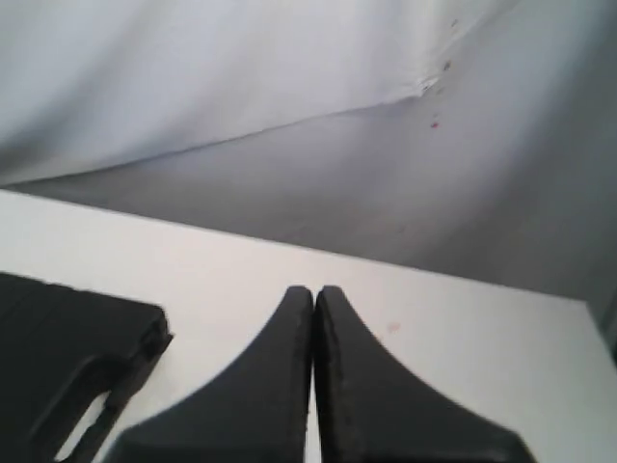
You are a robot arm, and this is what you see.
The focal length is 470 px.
Input: What is the distance between the camera and the spot at pixel (354, 298)?
A. 124 cm B. 66 cm
Output: B
Input: How far away from the viewer does the spot at pixel (40, 312) sit?
A. 35 cm B. 51 cm C. 109 cm D. 74 cm
Output: B
Input: Is the spot at pixel (546, 135) further away from the camera than the spot at pixel (367, 356)?
A. Yes B. No
Output: A
Input: Estimate the real-world distance between the spot at pixel (367, 356) and the spot at pixel (354, 298).
A. 59 cm B. 19 cm C. 41 cm D. 28 cm
Output: A
Input: Tell me the distance between the camera and the spot at pixel (15, 75).
A. 94 cm B. 188 cm C. 375 cm D. 749 cm
Output: A
Input: how far is it the spot at pixel (572, 362) to the spot at pixel (546, 135)
A. 71 cm B. 44 cm
Output: B
